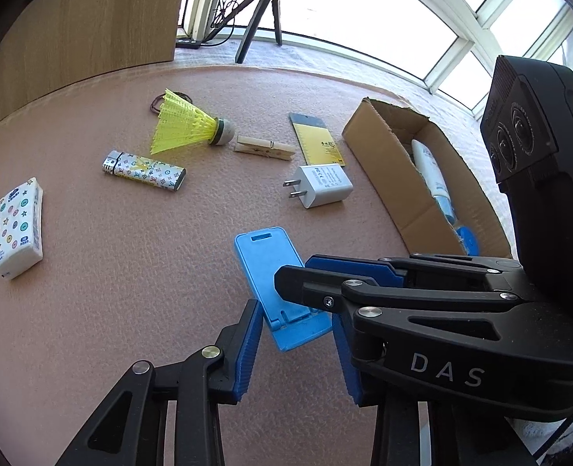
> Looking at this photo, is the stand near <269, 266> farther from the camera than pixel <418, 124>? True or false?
false
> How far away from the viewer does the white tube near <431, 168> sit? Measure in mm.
281 mm
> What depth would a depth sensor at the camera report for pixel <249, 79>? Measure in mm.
305 mm
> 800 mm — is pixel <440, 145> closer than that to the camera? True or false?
true
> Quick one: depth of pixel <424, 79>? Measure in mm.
738 mm
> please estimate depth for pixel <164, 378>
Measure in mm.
65 mm
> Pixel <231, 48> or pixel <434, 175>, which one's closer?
pixel <434, 175>
